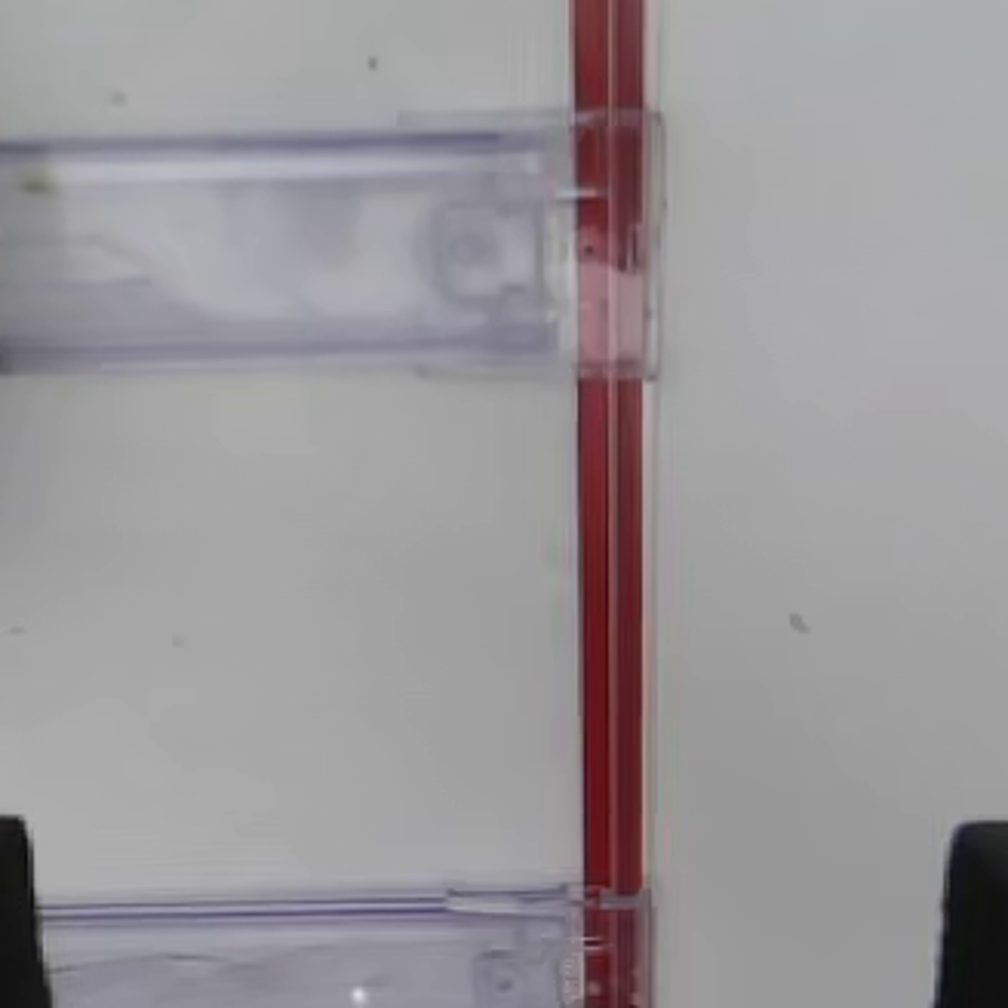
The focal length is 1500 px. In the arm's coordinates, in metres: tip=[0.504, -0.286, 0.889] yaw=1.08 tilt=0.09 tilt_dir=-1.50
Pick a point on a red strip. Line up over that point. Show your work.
Red strip: at (606, 447)
Spot straight below the gripper: (551, 408)
Offset right in the picture ≈ 0.009 m
Offset up in the picture ≈ -0.006 m
Picture right, in the arm's axes = (cos(yaw), sin(yaw)) = (cos(1.08), sin(1.08)) = (0.471, 0.882)
Picture up, in the arm's axes = (-sin(yaw), cos(yaw)) = (-0.882, 0.471)
Move = offset right × picture right + offset up × picture up = 0.009 × (0.471, 0.882) + (-0.006) × (-0.882, 0.471) = (0.010, 0.005) m
New position = tip + move = (0.504, -0.286) + (0.010, 0.005) = (0.514, -0.281) m
Length of the move = √(0.010² + 0.005²) = 0.011 m
Lined up before moving (within 0.02 m)? 0.011 < 0.02, so yes
